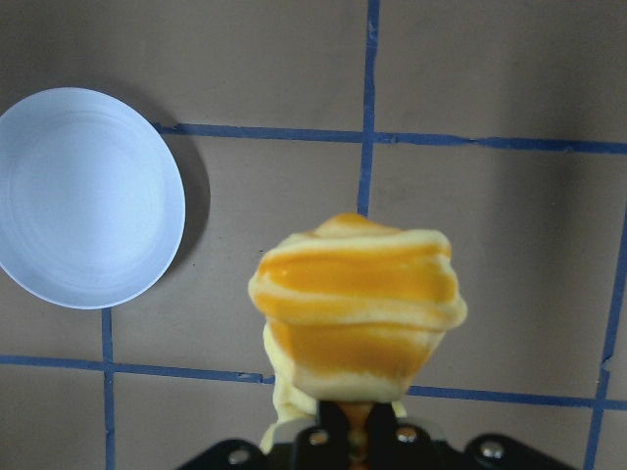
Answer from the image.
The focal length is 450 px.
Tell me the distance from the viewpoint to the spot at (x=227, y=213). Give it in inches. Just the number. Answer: 16.9
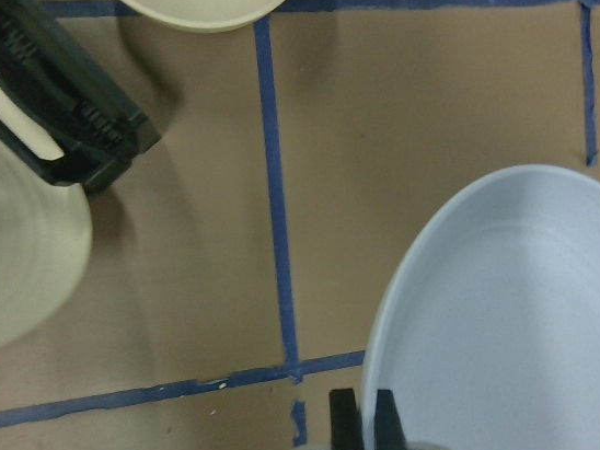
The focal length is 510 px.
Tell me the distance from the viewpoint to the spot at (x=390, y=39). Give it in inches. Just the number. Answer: 13.6
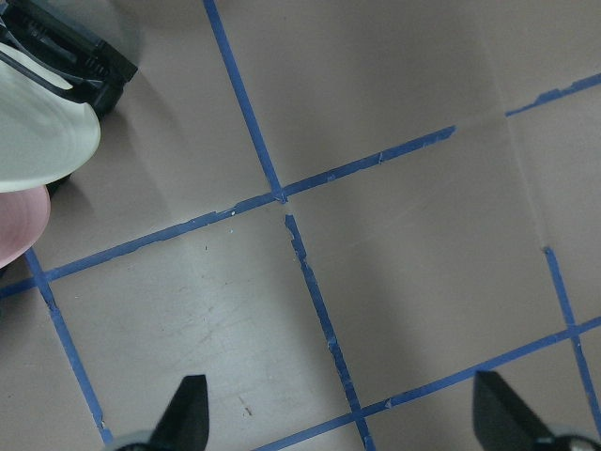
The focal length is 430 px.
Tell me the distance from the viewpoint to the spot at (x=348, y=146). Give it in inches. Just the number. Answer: 16.6
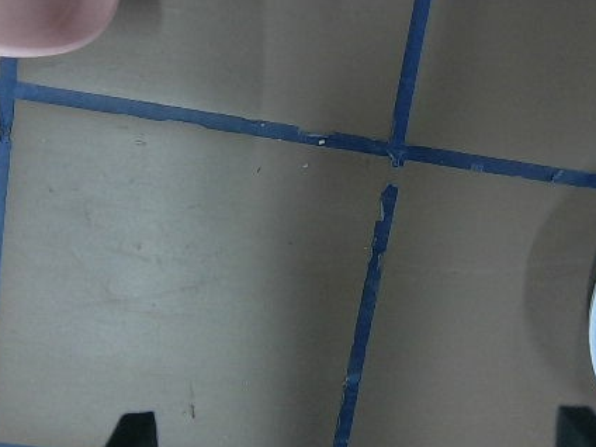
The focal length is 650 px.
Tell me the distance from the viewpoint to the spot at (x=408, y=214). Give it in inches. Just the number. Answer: 16.5
